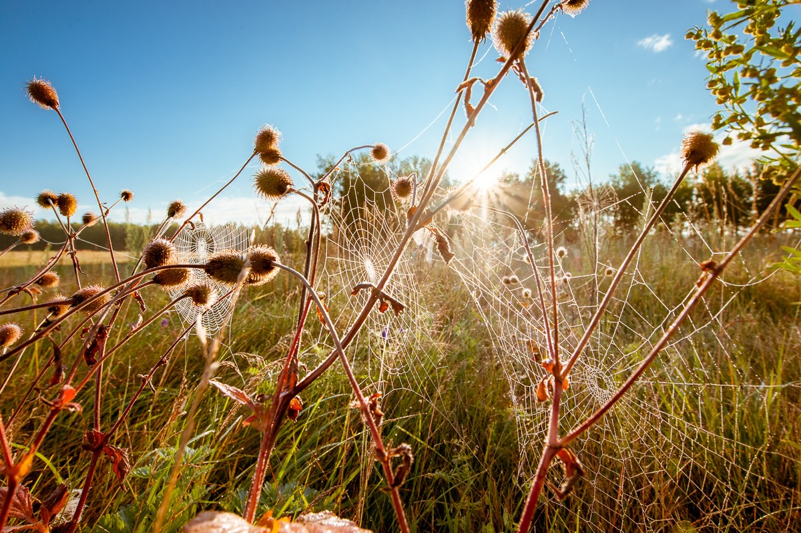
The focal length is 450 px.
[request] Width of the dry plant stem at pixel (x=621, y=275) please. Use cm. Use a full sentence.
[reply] Side to side, the width of the dry plant stem at pixel (x=621, y=275) is about 0.2 cm.
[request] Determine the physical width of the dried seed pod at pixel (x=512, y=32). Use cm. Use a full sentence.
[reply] For the dried seed pod at pixel (x=512, y=32), the width is 1.5 cm.
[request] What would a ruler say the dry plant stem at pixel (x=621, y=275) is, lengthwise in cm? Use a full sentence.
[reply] In the real world, the longest dimension of the dry plant stem at pixel (x=621, y=275) is about 8.7 cm.
